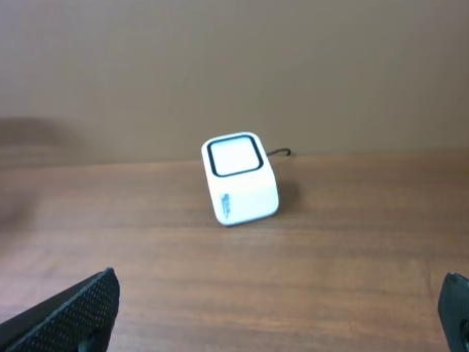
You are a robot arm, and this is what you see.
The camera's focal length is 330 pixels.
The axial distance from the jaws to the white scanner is 0.360 metres.
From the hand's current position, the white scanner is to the left.
